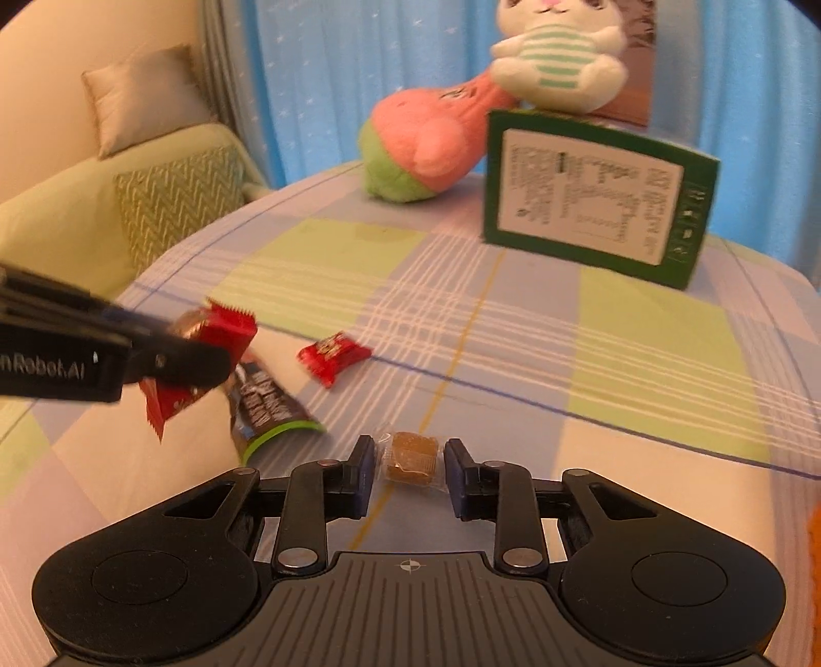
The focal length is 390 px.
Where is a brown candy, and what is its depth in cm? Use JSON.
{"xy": [410, 456], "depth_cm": 13.9}
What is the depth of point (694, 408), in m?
0.19
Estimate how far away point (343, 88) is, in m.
0.82
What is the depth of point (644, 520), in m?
0.06
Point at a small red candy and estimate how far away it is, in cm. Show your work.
Position in the image: (334, 356)
Edge pixels: (310, 372), (353, 339)
Size in the image = sqrt((353 - 310)**2 + (372 - 339)**2) = 54 px
Actual size ~ 3.2 cm
Depth = focal length * actual size / size in the image = 390 * 3.2 / 54 = 23.1 cm
